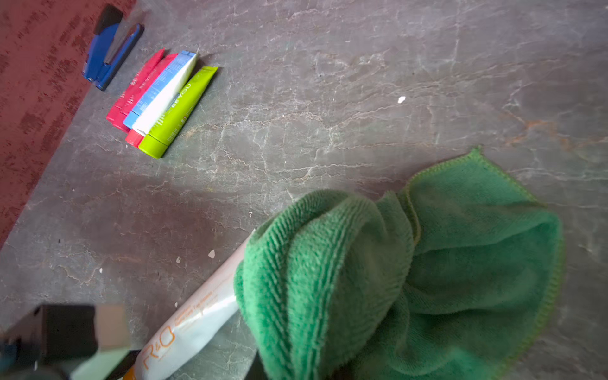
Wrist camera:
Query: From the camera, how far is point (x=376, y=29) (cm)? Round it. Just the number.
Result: 24
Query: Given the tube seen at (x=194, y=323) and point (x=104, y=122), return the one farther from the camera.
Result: point (x=104, y=122)
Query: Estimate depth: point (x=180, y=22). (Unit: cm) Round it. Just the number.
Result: 42
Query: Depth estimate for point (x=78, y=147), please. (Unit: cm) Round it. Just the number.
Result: 43
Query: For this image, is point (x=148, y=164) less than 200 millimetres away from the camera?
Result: No
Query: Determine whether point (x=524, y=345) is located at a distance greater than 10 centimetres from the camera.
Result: Yes
